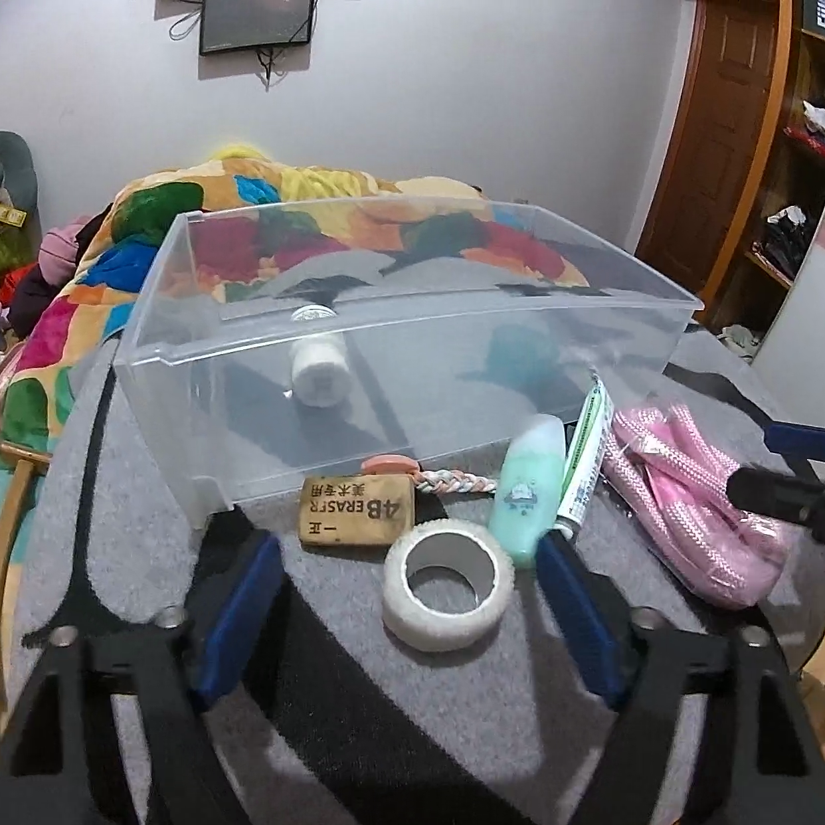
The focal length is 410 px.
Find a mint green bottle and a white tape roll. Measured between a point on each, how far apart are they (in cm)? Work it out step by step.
Mint green bottle: pixel (532, 471), depth ≈ 14.1 cm
White tape roll: pixel (461, 547), depth ≈ 12.2 cm
Difference across the image ≈ 3.5 cm
Depth difference = 14.1 - 12.2 = 1.9 cm
Total distance = √(difference across the image² + depth difference²) = √(3.5² + 1.9²) = 4.0 cm
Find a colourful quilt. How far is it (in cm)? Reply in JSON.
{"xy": [93, 307], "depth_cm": 39.8}
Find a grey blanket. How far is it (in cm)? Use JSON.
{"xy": [502, 715], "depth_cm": 10.0}
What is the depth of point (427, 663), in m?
0.111
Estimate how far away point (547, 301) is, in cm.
13.3
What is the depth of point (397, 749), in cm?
9.0
